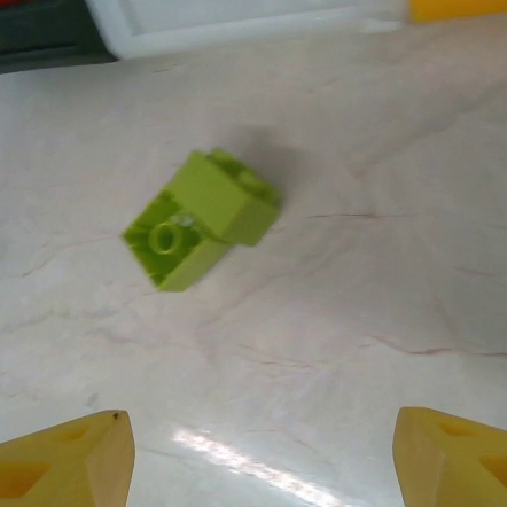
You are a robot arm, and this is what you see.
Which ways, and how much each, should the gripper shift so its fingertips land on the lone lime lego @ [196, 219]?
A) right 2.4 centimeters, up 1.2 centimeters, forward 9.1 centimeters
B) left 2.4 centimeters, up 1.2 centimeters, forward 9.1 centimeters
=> B
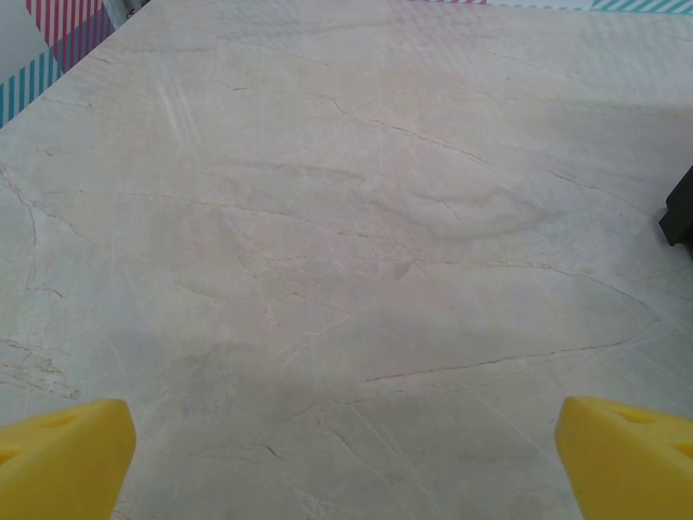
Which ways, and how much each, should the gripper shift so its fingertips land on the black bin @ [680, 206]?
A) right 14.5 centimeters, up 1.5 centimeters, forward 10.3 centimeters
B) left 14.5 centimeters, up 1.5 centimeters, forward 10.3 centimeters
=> A
